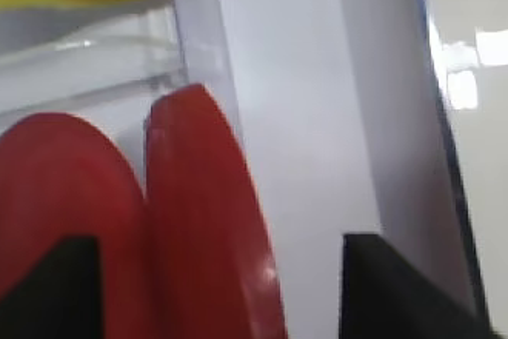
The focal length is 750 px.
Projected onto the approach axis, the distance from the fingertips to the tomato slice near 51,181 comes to 1.6 inches.
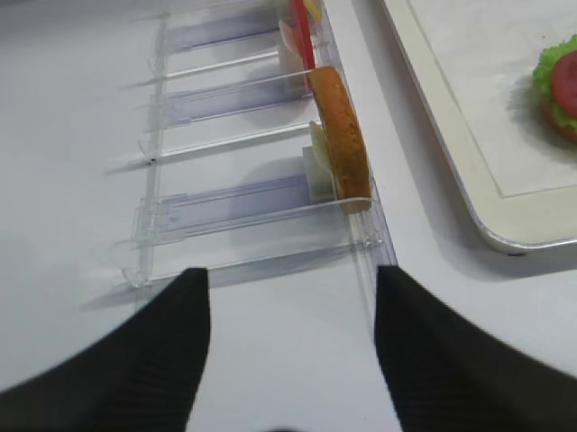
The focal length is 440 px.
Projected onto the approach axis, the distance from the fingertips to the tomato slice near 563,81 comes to 9.0 inches.
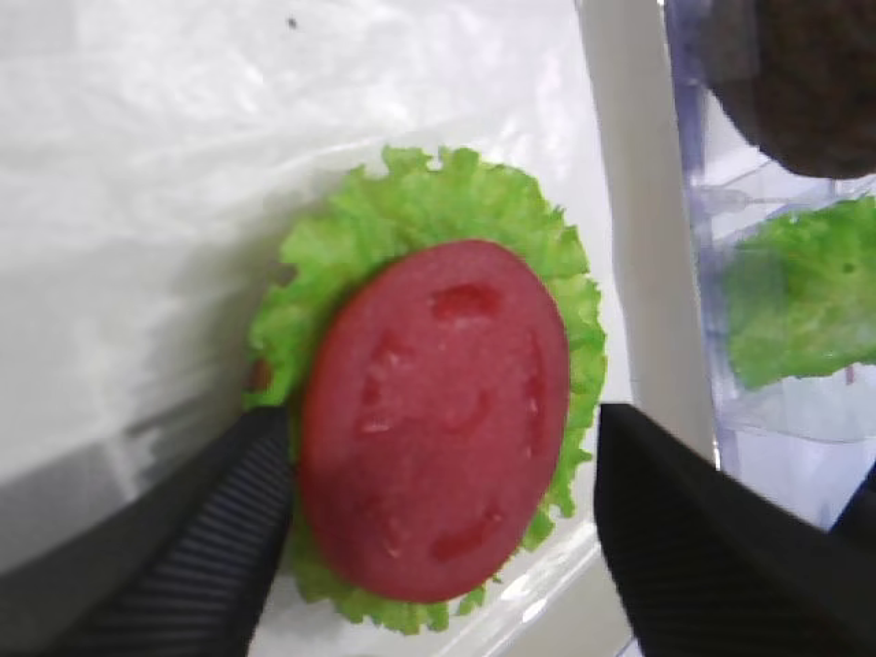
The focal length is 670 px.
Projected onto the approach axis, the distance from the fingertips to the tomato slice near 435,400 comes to 1.2 inches.
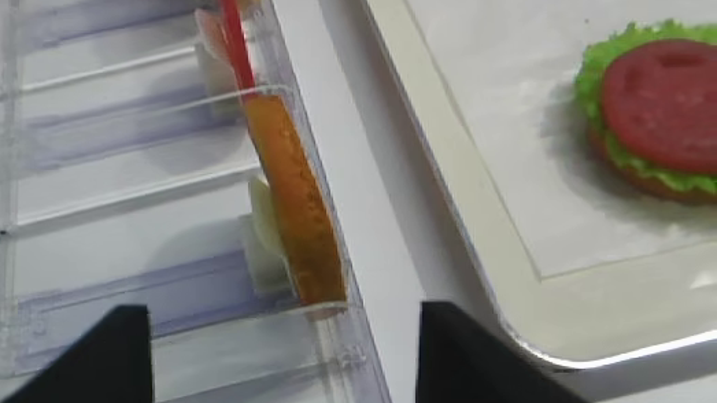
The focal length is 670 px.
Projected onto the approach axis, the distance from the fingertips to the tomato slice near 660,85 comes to 9.0 inches.
